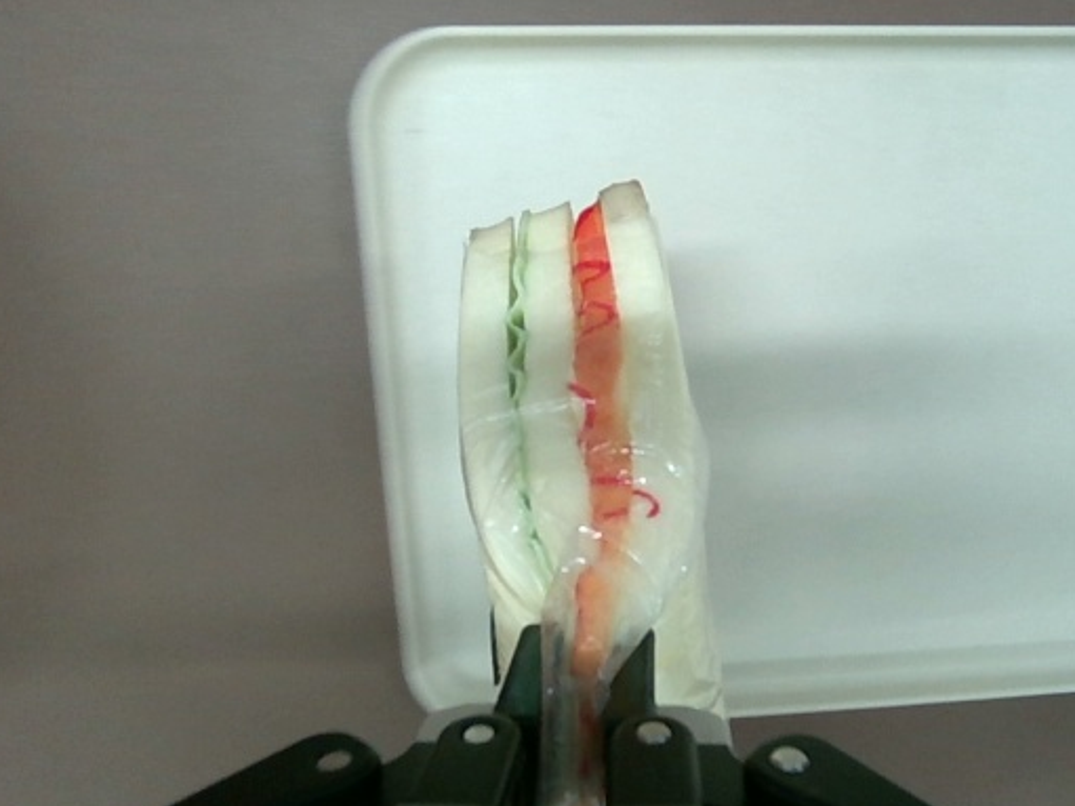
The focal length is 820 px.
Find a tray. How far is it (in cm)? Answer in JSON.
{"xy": [981, 312], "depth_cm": 31.7}
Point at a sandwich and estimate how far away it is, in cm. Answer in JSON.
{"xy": [581, 440], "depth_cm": 16.4}
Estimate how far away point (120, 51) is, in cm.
27.4
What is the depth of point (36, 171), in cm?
28.0
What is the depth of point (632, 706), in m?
0.128
